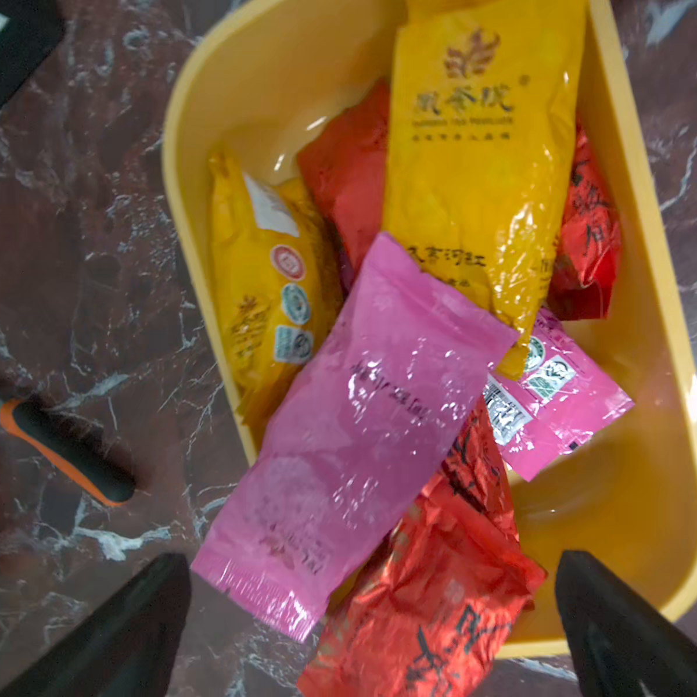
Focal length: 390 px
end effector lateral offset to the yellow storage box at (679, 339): right by 96 mm
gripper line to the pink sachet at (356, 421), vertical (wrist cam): up by 13 mm
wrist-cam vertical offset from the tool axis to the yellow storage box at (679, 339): up by 35 mm
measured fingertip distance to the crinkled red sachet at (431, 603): 52 mm
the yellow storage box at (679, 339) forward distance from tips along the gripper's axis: 47 mm
